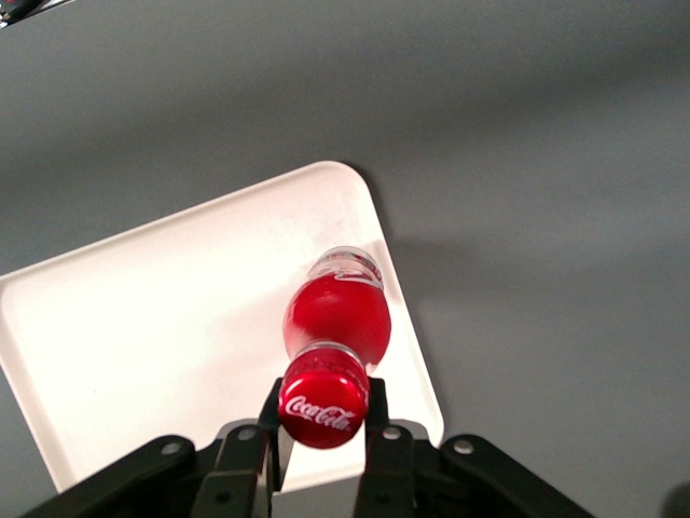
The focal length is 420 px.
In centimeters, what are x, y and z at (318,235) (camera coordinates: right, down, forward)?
(-2.6, -1.9, 34.0)

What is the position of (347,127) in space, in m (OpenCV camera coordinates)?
(-0.002, -0.103, 0.326)

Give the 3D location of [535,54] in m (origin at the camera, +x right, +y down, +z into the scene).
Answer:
(0.138, -0.152, 0.306)

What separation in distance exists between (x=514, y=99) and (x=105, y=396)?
1.430 ft

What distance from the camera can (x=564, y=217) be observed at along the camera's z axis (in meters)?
0.322

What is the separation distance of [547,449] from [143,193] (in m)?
0.407

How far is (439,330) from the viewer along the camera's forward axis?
34.5cm

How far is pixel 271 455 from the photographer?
0.386 ft

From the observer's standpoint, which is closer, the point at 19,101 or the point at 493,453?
the point at 493,453

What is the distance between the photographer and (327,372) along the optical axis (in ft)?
0.395

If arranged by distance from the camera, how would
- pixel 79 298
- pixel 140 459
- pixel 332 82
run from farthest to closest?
pixel 79 298 > pixel 332 82 > pixel 140 459

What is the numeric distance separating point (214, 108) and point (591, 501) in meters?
0.460

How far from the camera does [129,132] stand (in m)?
0.343

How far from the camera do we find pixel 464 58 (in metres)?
0.311

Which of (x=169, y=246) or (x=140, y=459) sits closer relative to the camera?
(x=140, y=459)

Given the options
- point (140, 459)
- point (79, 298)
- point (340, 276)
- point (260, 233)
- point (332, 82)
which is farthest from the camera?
point (79, 298)

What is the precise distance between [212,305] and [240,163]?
0.405ft

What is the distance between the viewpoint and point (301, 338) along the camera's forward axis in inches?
6.56

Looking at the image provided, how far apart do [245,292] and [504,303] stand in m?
0.215

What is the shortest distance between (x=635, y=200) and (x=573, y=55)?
4.68 inches

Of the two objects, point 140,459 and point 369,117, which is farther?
point 369,117

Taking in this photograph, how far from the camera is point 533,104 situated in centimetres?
31.1

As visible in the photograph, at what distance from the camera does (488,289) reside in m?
0.336
